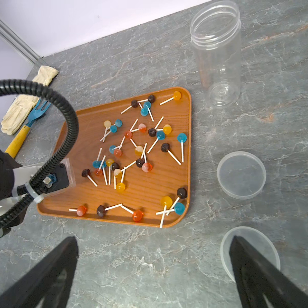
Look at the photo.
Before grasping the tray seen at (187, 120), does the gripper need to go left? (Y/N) N
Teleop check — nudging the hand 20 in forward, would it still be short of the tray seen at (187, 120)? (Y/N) N
